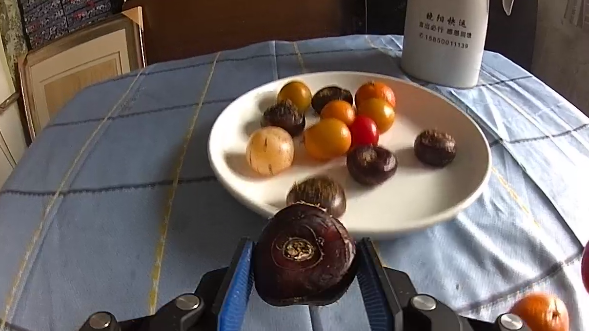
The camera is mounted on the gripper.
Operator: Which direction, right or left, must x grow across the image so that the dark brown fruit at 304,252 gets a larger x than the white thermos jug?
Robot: left
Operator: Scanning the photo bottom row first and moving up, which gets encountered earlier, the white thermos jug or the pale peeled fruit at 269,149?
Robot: the pale peeled fruit
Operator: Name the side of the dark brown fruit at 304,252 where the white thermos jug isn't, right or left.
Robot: left
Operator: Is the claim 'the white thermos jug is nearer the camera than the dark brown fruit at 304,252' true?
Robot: no
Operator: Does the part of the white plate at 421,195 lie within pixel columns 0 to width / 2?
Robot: no
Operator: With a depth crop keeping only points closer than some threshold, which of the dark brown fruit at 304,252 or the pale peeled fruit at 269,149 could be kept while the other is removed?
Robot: the dark brown fruit
